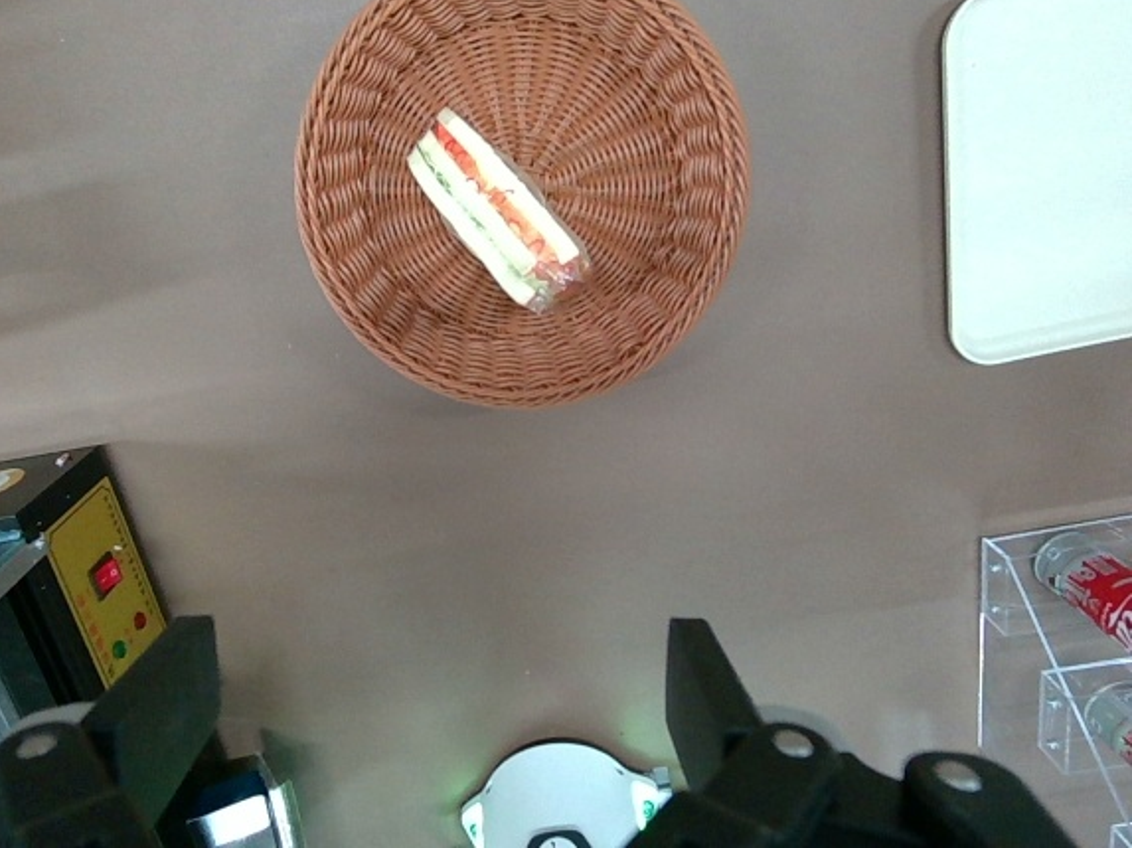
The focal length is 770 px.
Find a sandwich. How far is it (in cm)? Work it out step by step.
Pixel: (494, 212)
Edge pixels: (460, 238), (526, 181)
Size in pixels = sqrt((526 - 460)**2 + (238 - 181)**2) = 87 px
Real size ~ 5.2 cm
Distance from the camera = focal length * real size / size in pixels = 770 * 5.2 / 87 = 46.0 cm
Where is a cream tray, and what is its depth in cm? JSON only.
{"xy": [1044, 159], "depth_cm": 53.8}
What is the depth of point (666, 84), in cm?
50.1
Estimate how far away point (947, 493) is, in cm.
62.8
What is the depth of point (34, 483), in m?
0.549
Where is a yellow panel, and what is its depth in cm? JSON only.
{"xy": [85, 572], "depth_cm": 55.5}
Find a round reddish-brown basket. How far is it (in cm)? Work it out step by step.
Pixel: (658, 293)
Edge pixels: (358, 338), (684, 11)
Size in pixels = sqrt((684 - 358)**2 + (338 - 11)**2) = 462 px
Real size ~ 29.2 cm
Distance from the camera = focal length * real size / size in pixels = 770 * 29.2 / 462 = 48.7 cm
